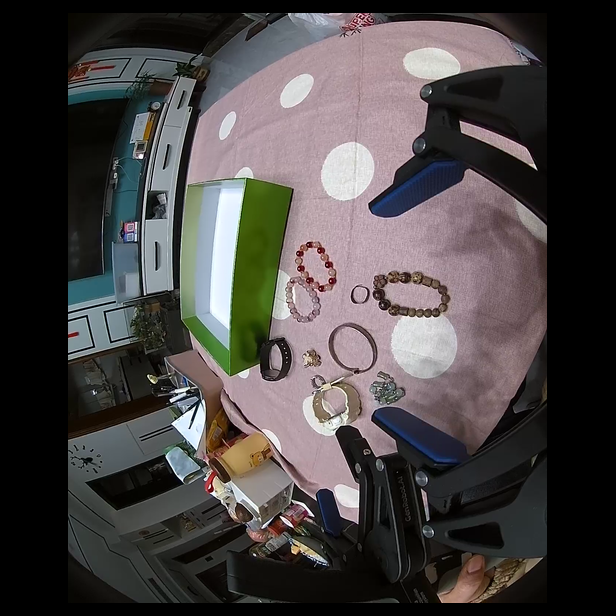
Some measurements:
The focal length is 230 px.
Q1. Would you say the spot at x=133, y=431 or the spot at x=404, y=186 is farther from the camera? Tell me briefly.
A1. Farther: the spot at x=133, y=431

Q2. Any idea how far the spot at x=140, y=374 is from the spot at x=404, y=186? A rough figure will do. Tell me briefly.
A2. That's roughly 3.7 m.

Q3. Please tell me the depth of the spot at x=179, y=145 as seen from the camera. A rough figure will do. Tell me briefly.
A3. Around 1.3 m.

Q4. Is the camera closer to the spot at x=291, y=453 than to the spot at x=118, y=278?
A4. yes

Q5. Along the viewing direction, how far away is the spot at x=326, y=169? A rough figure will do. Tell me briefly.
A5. 0.2 m.

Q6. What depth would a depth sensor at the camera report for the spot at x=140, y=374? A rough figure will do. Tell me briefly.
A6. The camera is 2.6 m from the spot at x=140, y=374.

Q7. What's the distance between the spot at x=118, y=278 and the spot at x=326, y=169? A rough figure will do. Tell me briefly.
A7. It's about 1.8 m.

